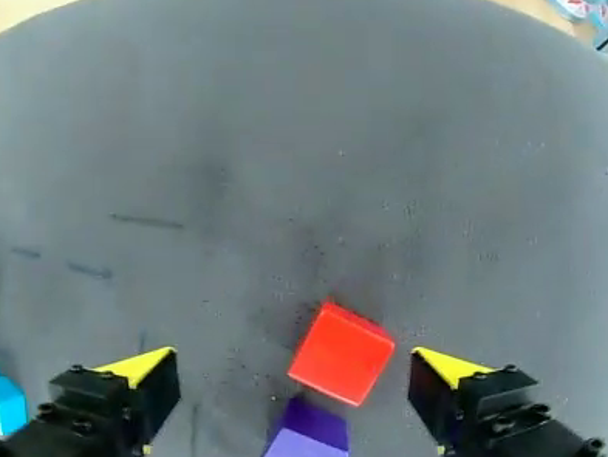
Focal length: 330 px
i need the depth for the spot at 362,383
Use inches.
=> 4.3 inches.
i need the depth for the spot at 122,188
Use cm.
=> 15.9 centimeters.
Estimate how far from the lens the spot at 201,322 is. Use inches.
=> 5.8 inches.
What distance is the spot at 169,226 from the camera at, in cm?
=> 15.3 centimeters.
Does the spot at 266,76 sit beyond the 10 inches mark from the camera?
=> No.
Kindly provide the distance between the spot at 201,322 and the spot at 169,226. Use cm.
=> 5.0 centimeters.
